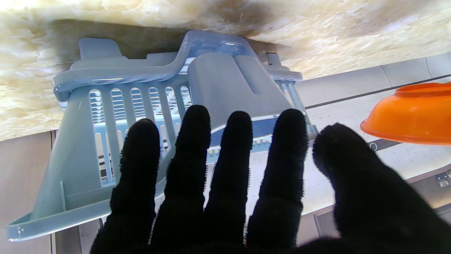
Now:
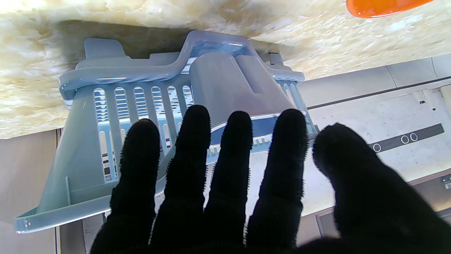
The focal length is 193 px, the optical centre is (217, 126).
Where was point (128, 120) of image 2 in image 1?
[125, 121]
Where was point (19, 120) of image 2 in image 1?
[12, 122]
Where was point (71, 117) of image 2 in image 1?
[66, 119]
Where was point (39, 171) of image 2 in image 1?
[33, 174]
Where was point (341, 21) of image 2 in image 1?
[339, 21]
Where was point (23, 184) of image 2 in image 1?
[17, 188]
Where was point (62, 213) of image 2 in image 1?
[58, 219]
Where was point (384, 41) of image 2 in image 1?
[380, 41]
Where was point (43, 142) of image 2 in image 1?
[37, 145]
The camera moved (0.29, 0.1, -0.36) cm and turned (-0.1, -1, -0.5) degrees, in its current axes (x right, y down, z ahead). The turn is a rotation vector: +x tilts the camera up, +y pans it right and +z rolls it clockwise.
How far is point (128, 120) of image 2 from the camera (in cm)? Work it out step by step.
Same point in image 1: (125, 121)
Lens distortion: small
With the camera's turn undone = (125, 121) rotated by (0.1, 1, 0.5) degrees = (129, 120)
Disparity in x = 129 - 128 = 1 px, too small to triangulate
Depth by eye: about 21.9 cm
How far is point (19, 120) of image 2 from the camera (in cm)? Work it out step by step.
Same point in image 1: (12, 122)
Lens distortion: too large to triangulate
Depth by eye: about 42.0 cm
